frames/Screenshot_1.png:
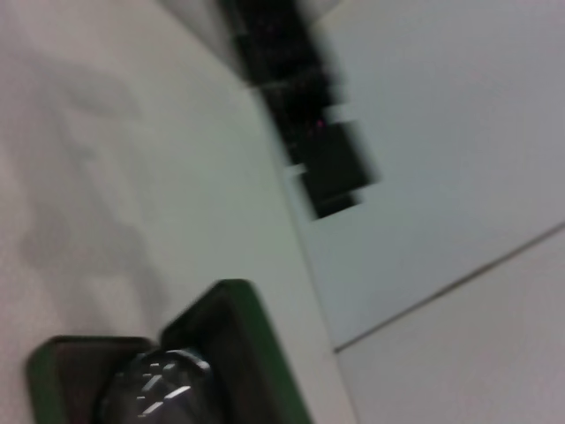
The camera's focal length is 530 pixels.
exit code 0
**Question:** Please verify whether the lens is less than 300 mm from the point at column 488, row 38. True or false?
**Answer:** false

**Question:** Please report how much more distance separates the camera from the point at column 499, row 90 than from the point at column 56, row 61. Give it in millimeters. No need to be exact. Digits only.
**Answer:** 112

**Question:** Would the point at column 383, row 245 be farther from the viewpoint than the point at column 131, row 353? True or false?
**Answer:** true

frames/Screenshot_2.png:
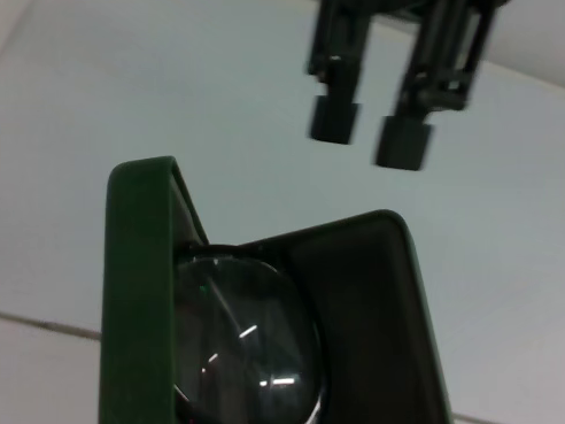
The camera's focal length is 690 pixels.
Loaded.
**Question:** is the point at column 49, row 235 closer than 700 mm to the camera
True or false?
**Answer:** true

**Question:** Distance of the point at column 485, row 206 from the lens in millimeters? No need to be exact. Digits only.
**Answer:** 561

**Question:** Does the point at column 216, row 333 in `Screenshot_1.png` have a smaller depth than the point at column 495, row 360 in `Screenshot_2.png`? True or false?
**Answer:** true

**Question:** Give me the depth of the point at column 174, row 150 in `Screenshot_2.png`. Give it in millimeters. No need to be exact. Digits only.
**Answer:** 518

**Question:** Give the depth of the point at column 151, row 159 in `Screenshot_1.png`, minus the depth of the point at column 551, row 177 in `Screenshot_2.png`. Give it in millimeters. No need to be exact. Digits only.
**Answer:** -204

